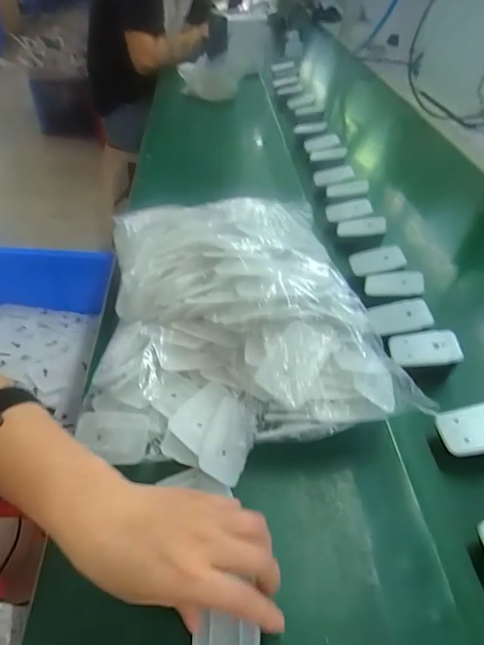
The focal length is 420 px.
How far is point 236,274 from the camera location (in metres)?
0.397

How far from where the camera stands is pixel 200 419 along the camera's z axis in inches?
14.58

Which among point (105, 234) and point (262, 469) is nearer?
point (262, 469)

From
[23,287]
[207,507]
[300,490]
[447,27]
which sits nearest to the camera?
[207,507]

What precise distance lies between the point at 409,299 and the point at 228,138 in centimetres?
82.5

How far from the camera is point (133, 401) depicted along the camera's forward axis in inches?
15.13

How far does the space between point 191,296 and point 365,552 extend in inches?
10.18

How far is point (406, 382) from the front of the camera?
0.360m

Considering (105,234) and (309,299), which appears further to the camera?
(105,234)

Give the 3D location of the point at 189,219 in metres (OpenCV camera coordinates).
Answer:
(-0.058, -0.115, 0.470)

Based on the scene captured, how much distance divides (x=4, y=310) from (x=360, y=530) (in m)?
0.725

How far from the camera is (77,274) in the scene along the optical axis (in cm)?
76.5

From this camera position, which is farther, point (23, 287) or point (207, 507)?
point (23, 287)

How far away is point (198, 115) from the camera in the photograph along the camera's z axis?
3.588 ft

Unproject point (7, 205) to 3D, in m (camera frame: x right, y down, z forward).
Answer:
(-1.061, -0.530, 1.913)

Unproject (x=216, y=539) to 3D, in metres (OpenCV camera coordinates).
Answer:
(-0.016, 0.136, 0.264)

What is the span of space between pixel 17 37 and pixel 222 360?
7.466 ft

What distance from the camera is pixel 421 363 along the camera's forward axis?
0.433m

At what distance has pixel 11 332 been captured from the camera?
0.725 m

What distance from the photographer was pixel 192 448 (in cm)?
35.1

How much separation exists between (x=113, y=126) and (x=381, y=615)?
1.445 meters

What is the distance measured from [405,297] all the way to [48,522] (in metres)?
0.415

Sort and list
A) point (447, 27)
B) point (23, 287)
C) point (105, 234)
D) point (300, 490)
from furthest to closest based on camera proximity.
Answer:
1. point (105, 234)
2. point (447, 27)
3. point (23, 287)
4. point (300, 490)
